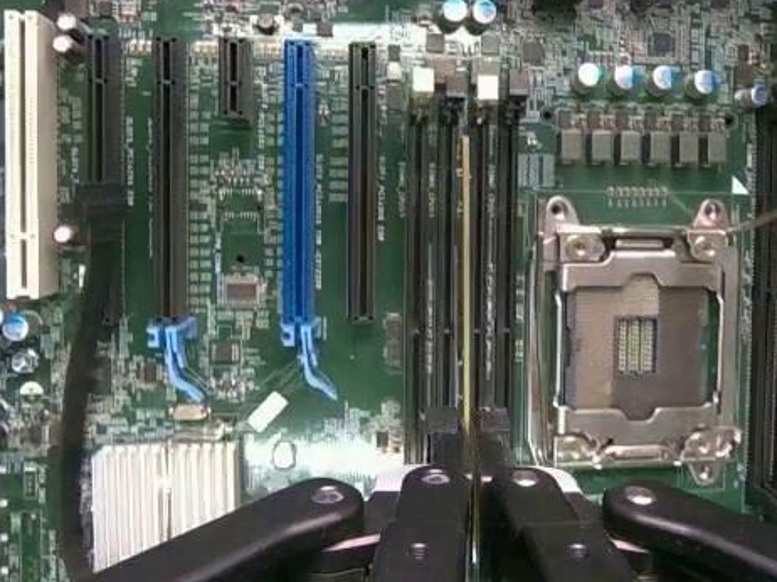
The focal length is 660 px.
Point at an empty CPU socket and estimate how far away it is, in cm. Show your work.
Position in the image: (636, 338)
Opposite edges: (638, 225), (640, 462)
Span in pixels = sqrt((640 - 638)^2 + (462 - 225)^2) = 237 px
Real span: about 8.3 cm
Distance = focal length * real span / span in pixels = 660 * 8.3 / 237 = 23.1 cm
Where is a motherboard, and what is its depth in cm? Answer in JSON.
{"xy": [396, 152], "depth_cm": 22.3}
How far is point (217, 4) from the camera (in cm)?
21.5
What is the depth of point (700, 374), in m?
0.234
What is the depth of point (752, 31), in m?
0.235
